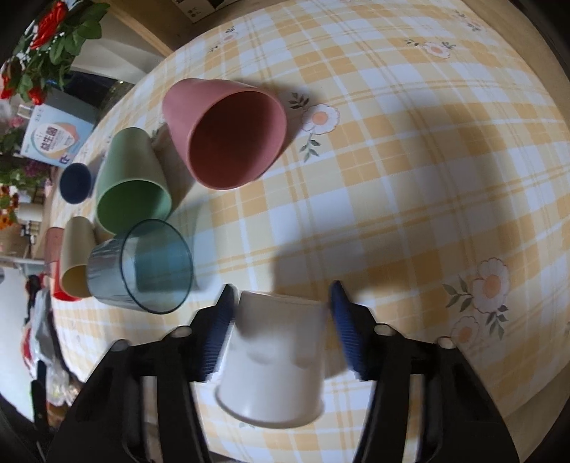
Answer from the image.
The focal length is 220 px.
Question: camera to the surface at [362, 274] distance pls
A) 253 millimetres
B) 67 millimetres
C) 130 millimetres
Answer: C) 130 millimetres

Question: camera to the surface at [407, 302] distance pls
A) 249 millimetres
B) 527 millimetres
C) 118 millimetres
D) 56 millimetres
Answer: C) 118 millimetres

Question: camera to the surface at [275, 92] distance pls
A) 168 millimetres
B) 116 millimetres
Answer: A) 168 millimetres

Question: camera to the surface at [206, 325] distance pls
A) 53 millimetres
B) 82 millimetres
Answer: B) 82 millimetres

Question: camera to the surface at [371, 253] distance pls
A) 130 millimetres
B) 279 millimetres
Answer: A) 130 millimetres

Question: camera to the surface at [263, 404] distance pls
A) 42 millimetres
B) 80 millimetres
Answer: B) 80 millimetres

